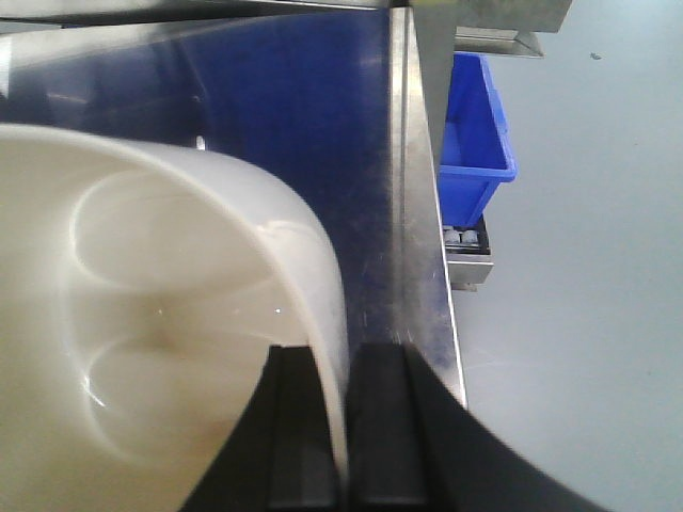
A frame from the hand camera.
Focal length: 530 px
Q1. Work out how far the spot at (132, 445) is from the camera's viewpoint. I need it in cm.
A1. About 17.0 centimetres

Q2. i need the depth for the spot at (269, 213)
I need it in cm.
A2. About 10.7 centimetres

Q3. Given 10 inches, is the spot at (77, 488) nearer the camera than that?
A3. Yep

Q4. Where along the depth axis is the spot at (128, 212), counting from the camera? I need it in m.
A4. About 0.162 metres

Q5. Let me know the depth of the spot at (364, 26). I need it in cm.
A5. About 48.7 centimetres

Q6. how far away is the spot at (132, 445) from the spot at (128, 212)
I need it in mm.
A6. About 74 millimetres

